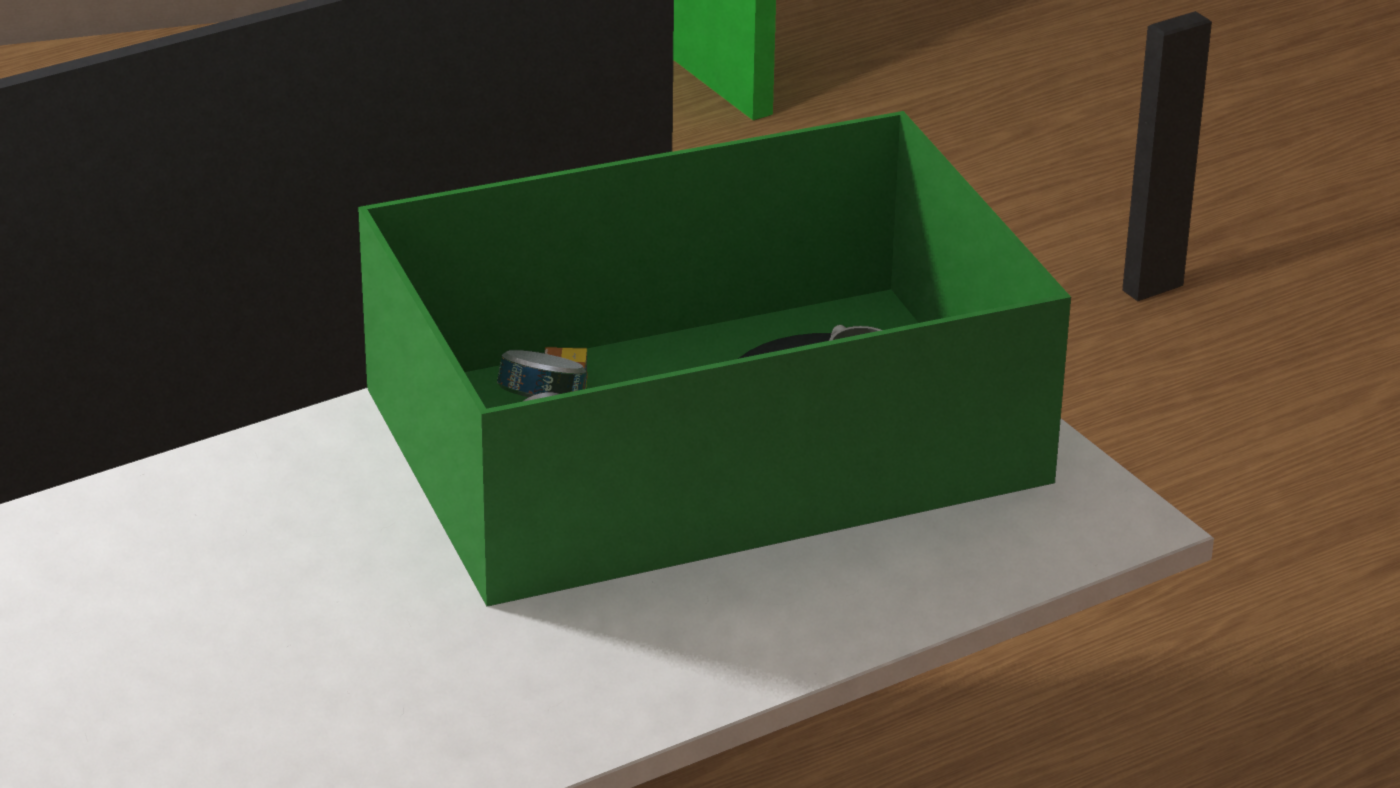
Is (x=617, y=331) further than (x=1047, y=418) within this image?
Yes

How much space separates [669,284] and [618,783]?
72.9 centimetres

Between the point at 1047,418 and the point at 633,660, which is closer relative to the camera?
the point at 633,660

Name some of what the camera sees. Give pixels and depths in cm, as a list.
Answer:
- can [539,373]: 330.4 cm

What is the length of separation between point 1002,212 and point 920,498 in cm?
240.3

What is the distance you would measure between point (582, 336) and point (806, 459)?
1.346 ft

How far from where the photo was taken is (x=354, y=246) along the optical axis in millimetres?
3871

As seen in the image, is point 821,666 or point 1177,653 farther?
point 1177,653

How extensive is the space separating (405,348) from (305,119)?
0.54 metres

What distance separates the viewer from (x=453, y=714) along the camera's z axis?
3056mm

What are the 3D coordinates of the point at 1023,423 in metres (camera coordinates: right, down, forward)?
(0.320, 0.029, 3.319)

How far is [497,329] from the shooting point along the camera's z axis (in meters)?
3.52

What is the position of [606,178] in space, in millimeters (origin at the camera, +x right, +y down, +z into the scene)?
(-96, -222, 3466)

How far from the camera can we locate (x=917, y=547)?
328.2 cm

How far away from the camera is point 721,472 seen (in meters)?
3.21

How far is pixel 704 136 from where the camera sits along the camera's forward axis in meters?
5.88

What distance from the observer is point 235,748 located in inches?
118.58

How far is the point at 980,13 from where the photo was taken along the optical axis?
628.9 cm
